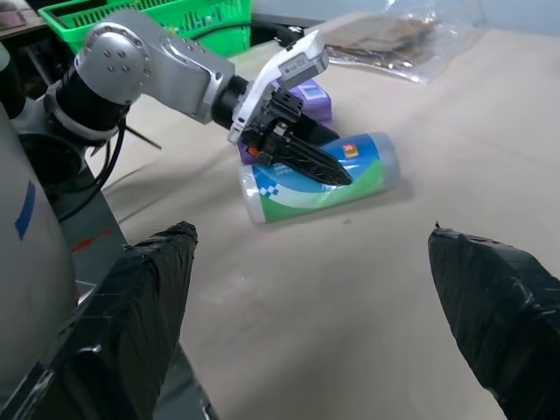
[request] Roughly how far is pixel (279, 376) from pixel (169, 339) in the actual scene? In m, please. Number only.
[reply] 0.158
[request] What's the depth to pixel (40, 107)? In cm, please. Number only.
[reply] 30.5
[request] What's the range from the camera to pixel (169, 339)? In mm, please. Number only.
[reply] 78
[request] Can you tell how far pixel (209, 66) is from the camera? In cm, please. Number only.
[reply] 28.3
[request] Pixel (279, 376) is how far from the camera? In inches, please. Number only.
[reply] 8.5
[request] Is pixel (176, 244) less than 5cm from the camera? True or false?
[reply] False
